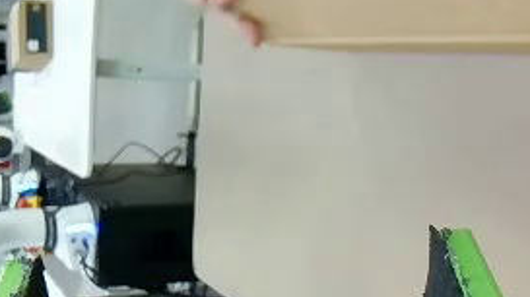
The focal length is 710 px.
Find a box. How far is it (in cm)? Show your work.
Pixel: (33, 14)
Edge pixels: (31, 0), (31, 70)
Size in pixels = 70 - 0 = 70 px
Physical size ≈ 20.7 cm
Distance from the camera = focal length × physical size / size in pixels = 710 × 20.7 / 70 = 210.0 cm
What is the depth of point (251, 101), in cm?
89.1
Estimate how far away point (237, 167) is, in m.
0.920
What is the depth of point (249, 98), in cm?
89.8
